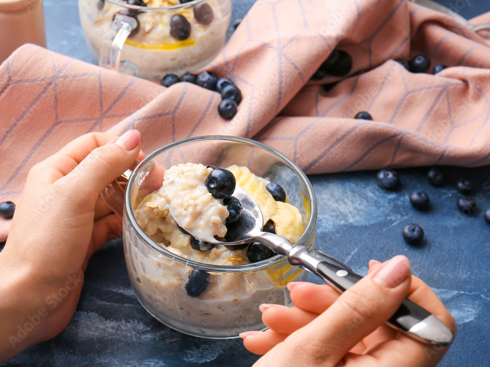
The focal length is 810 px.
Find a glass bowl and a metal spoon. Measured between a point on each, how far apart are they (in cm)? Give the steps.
Glass bowl: at (224, 281), depth ≈ 44.1 cm
Metal spoon: at (327, 271), depth ≈ 41.1 cm
Offset across the image ≈ 5.2 cm
Depth offset = 44.1 − 41.1 = 3.0 cm
Total distance = √(offset across the image² + depth offset²) = √(5.2² + 3.0²) = 6.0 cm
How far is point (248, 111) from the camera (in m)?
0.592
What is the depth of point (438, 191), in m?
0.603
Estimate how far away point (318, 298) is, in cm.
41.1
